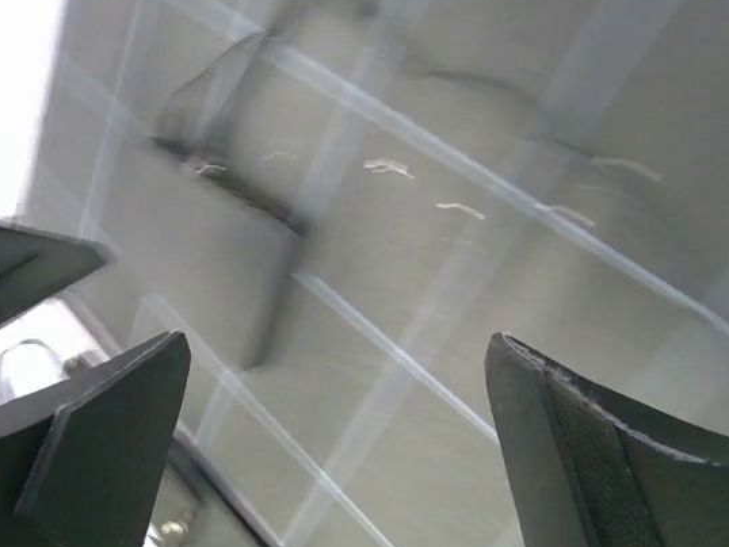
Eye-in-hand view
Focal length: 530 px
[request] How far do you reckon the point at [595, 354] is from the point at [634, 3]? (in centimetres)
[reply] 15.1 cm
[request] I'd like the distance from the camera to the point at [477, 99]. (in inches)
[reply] 10.4 in
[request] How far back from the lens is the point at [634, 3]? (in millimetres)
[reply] 224 mm
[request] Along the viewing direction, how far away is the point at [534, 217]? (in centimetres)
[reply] 25.5 cm
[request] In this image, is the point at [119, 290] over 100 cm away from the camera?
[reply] no
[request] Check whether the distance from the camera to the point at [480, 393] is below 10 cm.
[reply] no
